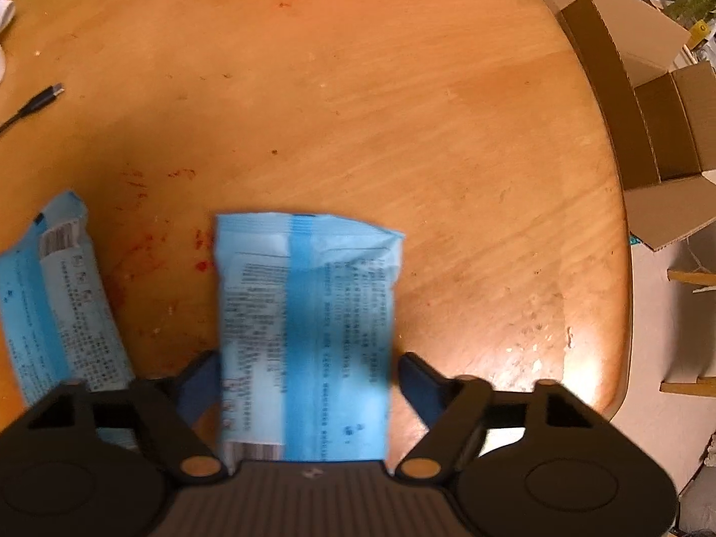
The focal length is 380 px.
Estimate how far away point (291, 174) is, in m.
0.172
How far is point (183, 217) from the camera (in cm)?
17.0
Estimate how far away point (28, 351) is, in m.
0.138
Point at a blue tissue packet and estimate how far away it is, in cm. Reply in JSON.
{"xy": [305, 283], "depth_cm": 15.3}
